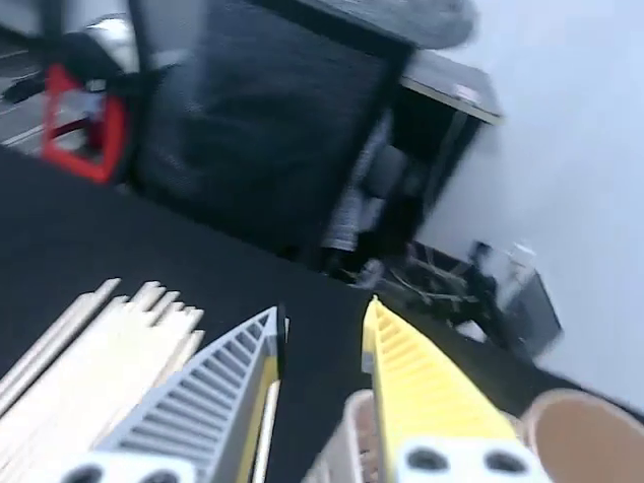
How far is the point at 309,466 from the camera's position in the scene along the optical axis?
33.9cm

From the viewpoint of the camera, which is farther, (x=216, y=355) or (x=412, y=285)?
(x=412, y=285)

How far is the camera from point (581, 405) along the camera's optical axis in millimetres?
214

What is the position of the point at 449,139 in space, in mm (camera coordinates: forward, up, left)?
(1443, 317, -395)

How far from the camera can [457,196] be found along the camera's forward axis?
5.423ft

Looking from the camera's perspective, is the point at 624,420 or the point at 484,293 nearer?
the point at 624,420

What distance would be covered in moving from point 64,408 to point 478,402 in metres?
0.306

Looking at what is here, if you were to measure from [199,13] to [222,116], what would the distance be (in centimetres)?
14.8

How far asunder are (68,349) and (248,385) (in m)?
0.302

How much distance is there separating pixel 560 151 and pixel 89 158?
1549 millimetres

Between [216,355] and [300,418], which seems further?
[300,418]

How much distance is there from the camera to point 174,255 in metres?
0.453

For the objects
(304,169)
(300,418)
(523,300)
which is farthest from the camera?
(523,300)

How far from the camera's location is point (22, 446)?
27.9 centimetres

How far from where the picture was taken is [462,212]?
1666 millimetres

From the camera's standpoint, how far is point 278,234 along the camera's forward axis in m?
0.834

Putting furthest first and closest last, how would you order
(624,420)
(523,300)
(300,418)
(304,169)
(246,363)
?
(523,300)
(304,169)
(300,418)
(624,420)
(246,363)

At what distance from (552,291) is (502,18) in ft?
2.735

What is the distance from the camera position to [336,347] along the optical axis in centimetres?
43.6

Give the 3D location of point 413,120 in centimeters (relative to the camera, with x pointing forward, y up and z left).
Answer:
(141.9, 37.2, -28.1)

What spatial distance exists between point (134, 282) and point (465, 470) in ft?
1.269

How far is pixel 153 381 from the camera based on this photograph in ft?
1.131

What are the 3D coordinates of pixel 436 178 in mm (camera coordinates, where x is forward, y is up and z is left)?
(1538, 211, -378)
